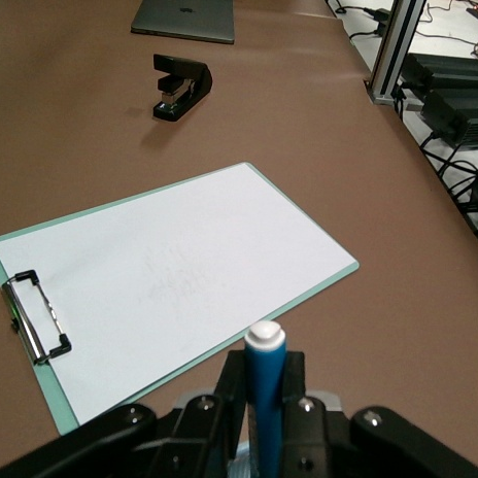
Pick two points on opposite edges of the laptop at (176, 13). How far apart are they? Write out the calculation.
Actual size ~ 21.2 cm
Opposite edges: (138, 9), (233, 20)
Size in the image = sqrt((233 - 138)**2 + (20 - 9)**2) = 96 px
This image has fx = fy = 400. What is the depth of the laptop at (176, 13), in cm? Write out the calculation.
Depth = focal length * actual size / size in the image = 400 * 21.2 / 96 = 88.3 cm
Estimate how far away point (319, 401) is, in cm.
12.1
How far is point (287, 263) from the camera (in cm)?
42.6
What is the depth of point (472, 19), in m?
1.494
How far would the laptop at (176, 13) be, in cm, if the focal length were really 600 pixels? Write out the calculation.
Depth = focal length * actual size / size in the image = 600 * 21.2 / 96 = 132.5 cm
